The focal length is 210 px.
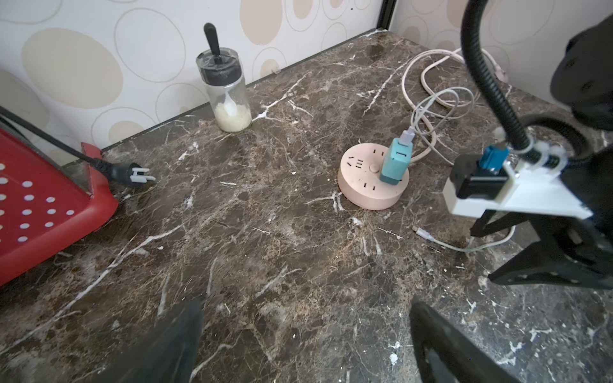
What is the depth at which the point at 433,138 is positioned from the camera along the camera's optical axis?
38.6 centimetres

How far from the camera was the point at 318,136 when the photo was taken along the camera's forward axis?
396 millimetres

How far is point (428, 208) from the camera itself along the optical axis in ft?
1.044

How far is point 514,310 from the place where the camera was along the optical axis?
0.248 metres

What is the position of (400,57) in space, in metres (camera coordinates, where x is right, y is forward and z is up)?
(0.250, 0.556, 0.321)

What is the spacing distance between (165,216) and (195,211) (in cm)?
4.1

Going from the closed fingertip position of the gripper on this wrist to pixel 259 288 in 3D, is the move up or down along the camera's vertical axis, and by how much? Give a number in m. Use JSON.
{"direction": "down", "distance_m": 0.058}

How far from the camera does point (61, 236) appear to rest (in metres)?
0.253

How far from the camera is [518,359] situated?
0.224 metres

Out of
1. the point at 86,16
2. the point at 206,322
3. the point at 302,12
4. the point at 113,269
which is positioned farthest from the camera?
the point at 302,12

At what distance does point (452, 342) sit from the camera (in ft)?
0.227

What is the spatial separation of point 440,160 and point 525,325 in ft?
0.754

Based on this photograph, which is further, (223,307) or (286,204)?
(286,204)

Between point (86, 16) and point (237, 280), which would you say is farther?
point (86, 16)

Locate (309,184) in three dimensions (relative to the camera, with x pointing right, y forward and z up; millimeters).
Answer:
(8, 338, 9)

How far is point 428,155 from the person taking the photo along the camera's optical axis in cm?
37.5

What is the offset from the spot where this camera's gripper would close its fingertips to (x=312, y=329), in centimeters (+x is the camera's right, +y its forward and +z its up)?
(0.9, 13.9, -9.2)

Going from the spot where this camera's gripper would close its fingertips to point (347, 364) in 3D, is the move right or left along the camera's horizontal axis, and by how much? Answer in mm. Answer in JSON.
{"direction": "right", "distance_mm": 44}

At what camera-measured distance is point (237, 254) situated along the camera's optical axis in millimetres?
277

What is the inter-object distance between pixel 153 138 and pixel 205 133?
0.090 metres

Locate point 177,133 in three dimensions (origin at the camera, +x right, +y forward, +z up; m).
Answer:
(-0.232, 0.393, 0.098)

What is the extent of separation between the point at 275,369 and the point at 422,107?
0.488 metres

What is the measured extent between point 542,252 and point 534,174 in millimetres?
71

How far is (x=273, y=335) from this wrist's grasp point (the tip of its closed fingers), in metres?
0.169

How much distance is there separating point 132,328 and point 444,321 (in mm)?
297

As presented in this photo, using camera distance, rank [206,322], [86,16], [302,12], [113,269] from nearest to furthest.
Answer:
[206,322]
[113,269]
[86,16]
[302,12]
